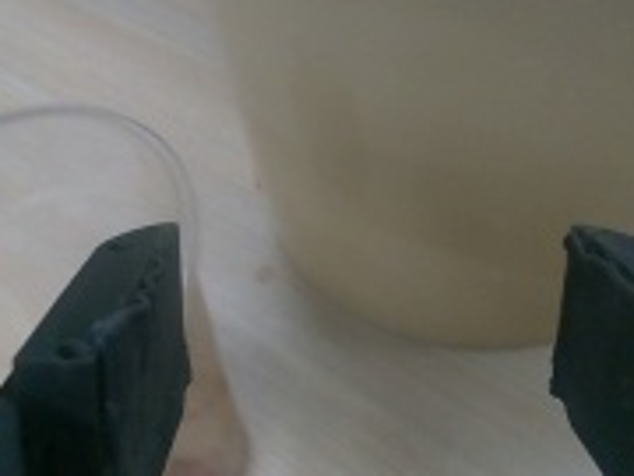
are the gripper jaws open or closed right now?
They're open, with a wide gap between them.
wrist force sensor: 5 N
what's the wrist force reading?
5 N
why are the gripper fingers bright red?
They aren't red, they're a dark grey-blue colour.
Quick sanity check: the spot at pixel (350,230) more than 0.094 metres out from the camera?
yes
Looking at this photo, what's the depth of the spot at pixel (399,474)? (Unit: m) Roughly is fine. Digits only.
0.20
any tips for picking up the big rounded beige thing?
Line it up between the jaws, close slowly and use light force until you know how rigid it is.
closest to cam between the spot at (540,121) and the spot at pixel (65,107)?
spot at (540,121)
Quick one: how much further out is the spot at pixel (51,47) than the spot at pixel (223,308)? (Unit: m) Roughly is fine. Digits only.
0.07
